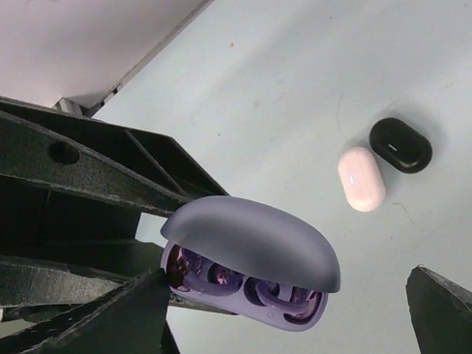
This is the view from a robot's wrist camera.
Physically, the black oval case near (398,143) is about 6.5 centimetres in length.
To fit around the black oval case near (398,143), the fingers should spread 3.9 centimetres.
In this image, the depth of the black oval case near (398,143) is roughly 40.0 centimetres.
